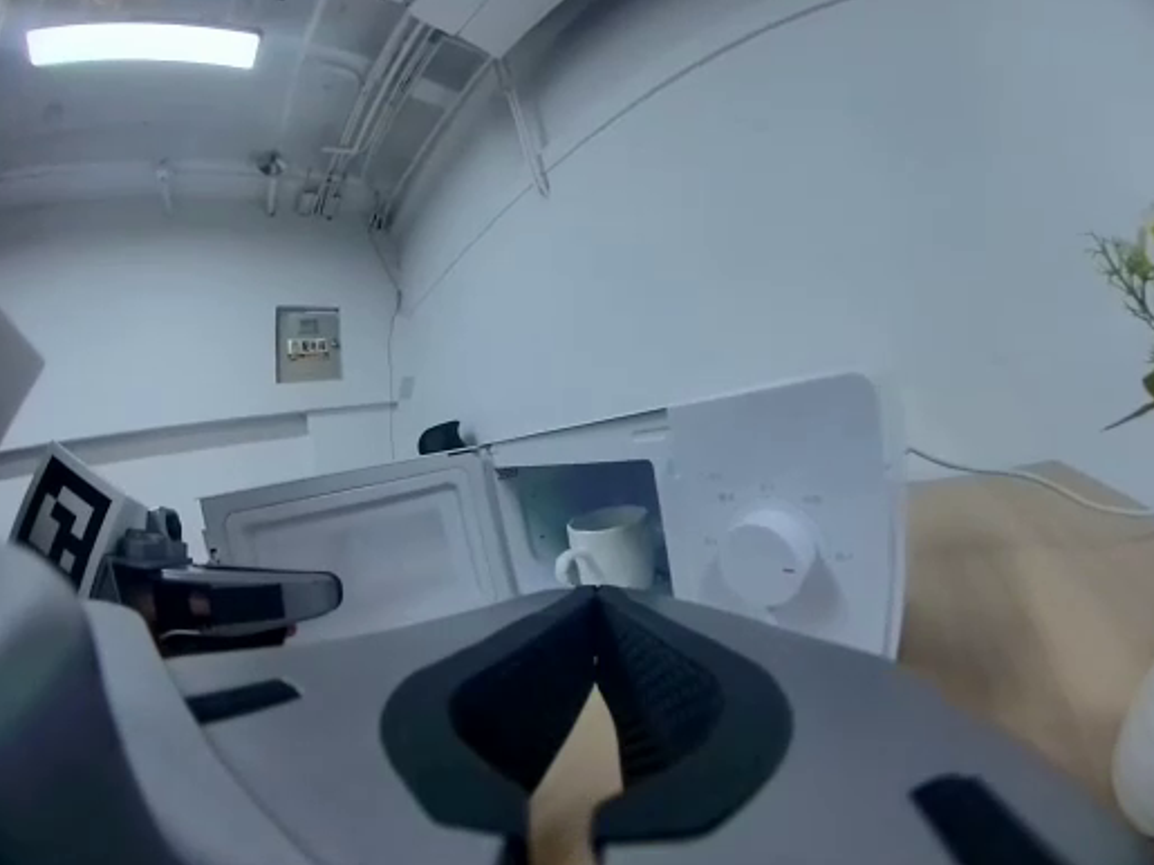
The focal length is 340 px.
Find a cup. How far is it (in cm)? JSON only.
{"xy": [608, 550], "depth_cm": 35.2}
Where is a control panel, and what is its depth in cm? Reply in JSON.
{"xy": [771, 521], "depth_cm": 12.3}
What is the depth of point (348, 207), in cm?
210.6
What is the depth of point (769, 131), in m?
0.72
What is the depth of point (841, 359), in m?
0.71
